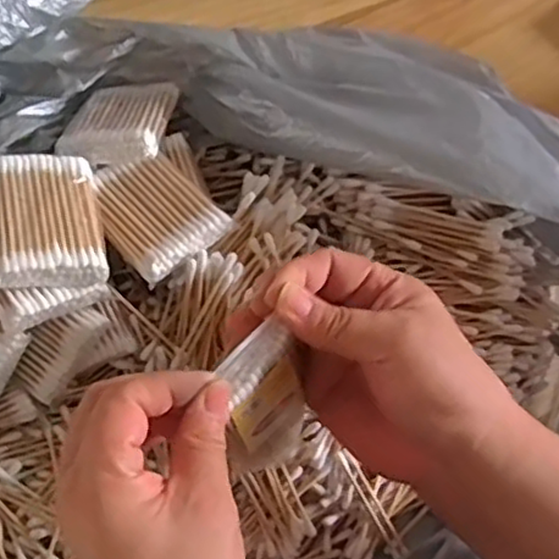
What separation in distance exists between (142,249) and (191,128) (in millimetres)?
104

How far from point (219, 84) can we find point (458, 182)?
5.89 inches

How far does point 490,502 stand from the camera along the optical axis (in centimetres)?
32.3

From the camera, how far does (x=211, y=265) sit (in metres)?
0.390

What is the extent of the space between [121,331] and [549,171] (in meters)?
0.231

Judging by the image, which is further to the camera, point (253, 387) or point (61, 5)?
point (61, 5)

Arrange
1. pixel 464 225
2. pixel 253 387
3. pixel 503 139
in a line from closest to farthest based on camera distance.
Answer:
pixel 253 387 → pixel 503 139 → pixel 464 225

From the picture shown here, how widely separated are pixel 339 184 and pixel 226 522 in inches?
8.88

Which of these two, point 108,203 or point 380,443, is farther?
point 108,203

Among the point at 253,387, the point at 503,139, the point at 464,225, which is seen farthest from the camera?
the point at 464,225

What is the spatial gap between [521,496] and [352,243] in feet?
0.597

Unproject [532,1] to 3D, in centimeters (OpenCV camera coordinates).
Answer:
(18.4, -20.3, 57.4)

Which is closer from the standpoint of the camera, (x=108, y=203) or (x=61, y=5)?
(x=108, y=203)

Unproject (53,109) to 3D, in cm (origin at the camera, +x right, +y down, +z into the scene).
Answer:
(-13.5, -10.0, 43.4)

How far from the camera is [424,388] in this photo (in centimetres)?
31.4

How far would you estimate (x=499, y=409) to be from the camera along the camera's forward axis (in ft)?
1.072

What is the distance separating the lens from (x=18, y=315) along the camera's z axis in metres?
0.349

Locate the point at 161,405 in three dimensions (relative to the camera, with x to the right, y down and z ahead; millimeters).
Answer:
(-48, 52, 295)

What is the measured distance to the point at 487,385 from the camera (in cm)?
33.1

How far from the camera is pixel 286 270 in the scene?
33.7 cm

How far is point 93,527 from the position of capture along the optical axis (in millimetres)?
266

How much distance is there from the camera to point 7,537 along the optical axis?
37.5cm

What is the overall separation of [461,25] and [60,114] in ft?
0.978
